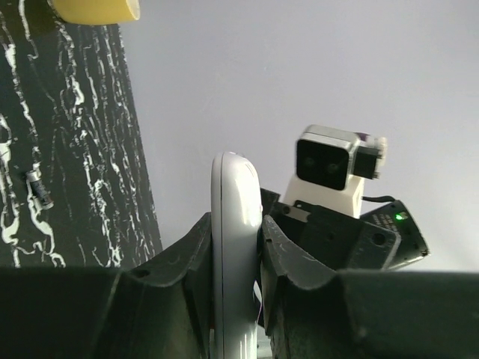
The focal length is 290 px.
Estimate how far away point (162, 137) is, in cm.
75.3
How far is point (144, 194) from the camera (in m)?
0.650
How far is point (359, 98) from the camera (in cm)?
74.7
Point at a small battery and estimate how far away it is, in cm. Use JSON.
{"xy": [39, 190], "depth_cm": 30.0}
